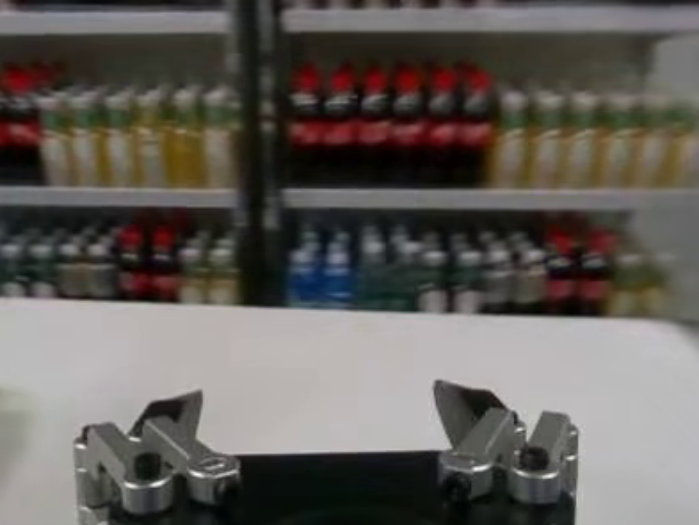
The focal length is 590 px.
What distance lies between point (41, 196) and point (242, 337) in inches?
36.86

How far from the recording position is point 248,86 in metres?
1.106

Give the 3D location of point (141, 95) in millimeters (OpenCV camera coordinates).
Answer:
(-463, -370, 1281)

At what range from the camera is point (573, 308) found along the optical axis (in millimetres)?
1366

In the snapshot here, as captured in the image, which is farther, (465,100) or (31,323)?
(465,100)

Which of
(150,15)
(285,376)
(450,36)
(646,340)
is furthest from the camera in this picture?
(450,36)

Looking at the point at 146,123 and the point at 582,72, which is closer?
the point at 146,123

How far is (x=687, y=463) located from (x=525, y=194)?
91.0cm

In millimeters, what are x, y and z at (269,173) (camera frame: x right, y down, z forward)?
(-162, -177, 1172)

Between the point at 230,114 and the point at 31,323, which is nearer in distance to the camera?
the point at 31,323

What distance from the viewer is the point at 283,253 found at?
4.329ft

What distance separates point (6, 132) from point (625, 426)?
1.296 metres

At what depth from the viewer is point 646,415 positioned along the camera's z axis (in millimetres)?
453

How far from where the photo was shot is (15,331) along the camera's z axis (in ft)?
1.729

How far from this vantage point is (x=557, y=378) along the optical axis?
1.622ft

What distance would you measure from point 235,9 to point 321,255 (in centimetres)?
56.5

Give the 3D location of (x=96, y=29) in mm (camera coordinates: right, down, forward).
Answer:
(-514, -473, 1167)

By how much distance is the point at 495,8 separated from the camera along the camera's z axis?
3.948 ft

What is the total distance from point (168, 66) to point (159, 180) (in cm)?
39.7

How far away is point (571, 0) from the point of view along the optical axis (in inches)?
47.73

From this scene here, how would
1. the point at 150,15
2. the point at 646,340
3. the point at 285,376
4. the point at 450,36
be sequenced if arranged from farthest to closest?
the point at 450,36 → the point at 150,15 → the point at 646,340 → the point at 285,376

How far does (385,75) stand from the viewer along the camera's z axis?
50.71 inches

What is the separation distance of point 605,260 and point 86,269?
1.166 metres
